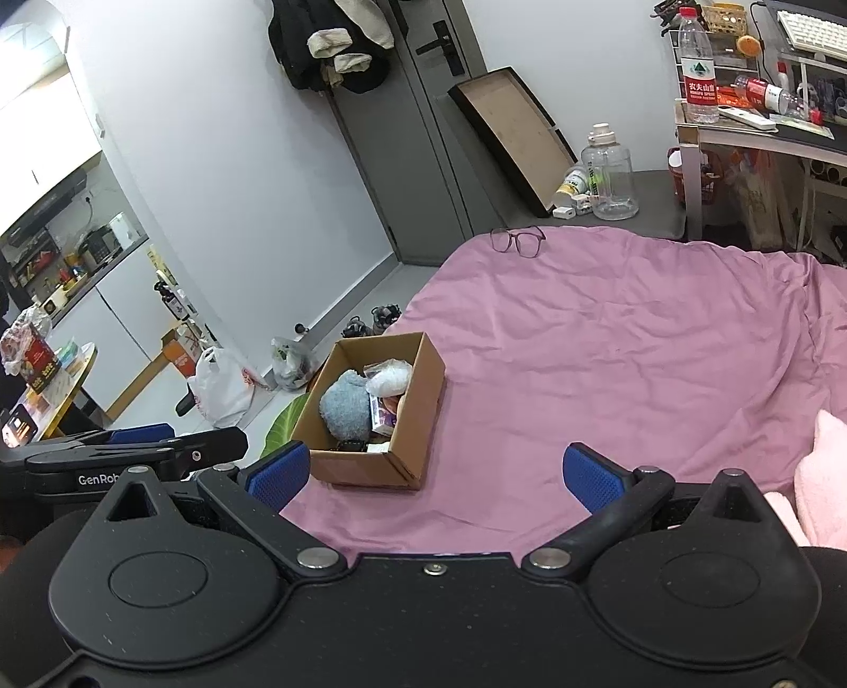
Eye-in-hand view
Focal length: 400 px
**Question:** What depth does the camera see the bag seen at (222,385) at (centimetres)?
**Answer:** 144.7

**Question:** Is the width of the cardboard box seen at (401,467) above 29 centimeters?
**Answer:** No

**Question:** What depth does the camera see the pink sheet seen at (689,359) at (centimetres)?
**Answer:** 45.7

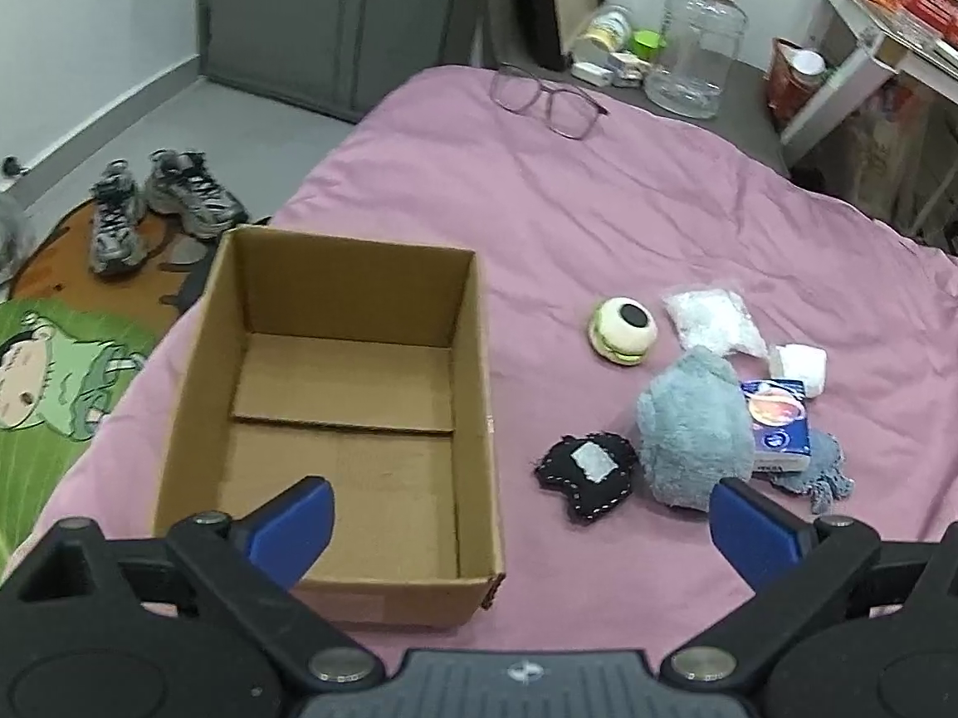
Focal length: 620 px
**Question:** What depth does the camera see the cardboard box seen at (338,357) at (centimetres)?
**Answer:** 41.0

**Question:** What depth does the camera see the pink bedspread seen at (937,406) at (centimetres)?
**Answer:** 50.8

